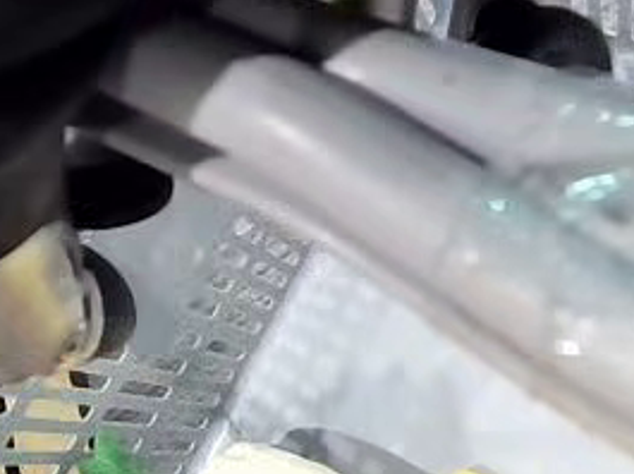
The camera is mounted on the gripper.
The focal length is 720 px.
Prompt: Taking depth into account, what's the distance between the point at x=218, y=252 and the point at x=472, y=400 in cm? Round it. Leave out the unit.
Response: 13

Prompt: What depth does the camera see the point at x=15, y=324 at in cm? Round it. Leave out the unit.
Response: 8

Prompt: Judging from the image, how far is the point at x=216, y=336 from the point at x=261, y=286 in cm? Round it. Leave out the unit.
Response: 3

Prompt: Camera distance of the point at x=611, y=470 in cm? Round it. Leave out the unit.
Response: 32

